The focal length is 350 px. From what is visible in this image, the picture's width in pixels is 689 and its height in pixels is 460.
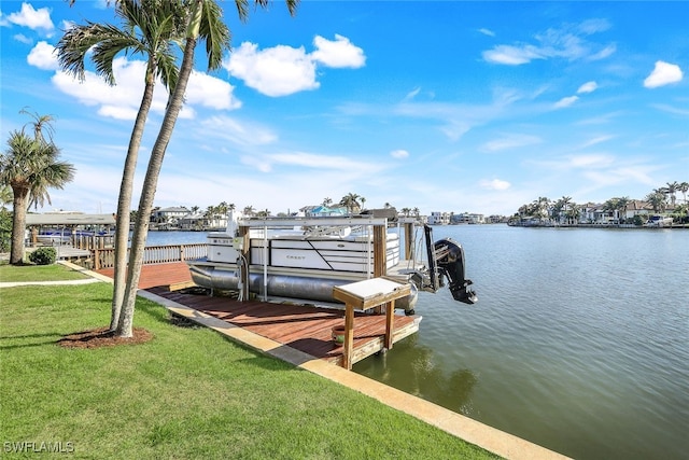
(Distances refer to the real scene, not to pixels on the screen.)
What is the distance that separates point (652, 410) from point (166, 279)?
14558mm

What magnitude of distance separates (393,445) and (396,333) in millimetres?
4484

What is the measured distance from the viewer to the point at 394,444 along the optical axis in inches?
140

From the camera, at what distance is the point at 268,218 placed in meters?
10.2

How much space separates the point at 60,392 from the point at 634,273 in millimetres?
27002

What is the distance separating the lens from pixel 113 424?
12.0ft

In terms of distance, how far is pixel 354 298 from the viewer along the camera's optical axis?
5.88 meters

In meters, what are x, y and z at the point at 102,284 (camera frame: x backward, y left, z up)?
(-11.41, 7.91, -1.80)

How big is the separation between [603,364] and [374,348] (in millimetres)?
5512

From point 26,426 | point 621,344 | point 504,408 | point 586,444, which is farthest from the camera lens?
point 621,344

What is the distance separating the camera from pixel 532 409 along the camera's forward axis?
19.9 ft

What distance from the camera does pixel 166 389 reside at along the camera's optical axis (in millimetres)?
4488

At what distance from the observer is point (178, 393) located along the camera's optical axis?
14.4ft

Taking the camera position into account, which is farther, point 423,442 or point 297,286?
point 297,286

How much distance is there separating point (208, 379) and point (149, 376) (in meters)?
0.82

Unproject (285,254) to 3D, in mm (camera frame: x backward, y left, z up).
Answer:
(-10273, 1729, -730)

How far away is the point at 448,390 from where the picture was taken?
669 cm

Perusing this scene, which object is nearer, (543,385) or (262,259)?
(543,385)

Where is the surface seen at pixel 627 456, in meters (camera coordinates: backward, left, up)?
(-4.91, -3.98, -3.18)

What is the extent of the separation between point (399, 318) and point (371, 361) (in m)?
1.65

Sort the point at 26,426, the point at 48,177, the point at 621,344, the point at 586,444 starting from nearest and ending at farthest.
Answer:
1. the point at 26,426
2. the point at 586,444
3. the point at 621,344
4. the point at 48,177

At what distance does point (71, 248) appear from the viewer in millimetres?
23500
